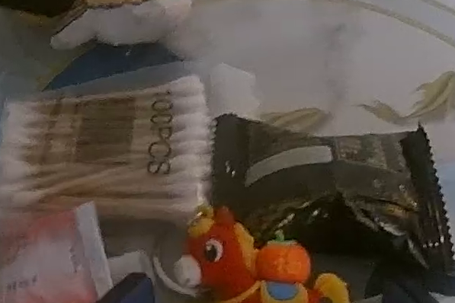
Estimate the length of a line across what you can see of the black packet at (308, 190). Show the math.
Physical size: about 7.5 cm
Edge pixels: (212, 184), (442, 199)
Size in the image = sqrt((442 - 212)^2 + (199 - 184)^2) = 230 px
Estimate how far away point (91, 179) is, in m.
0.167
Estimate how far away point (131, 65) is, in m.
0.220
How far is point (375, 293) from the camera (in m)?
0.165
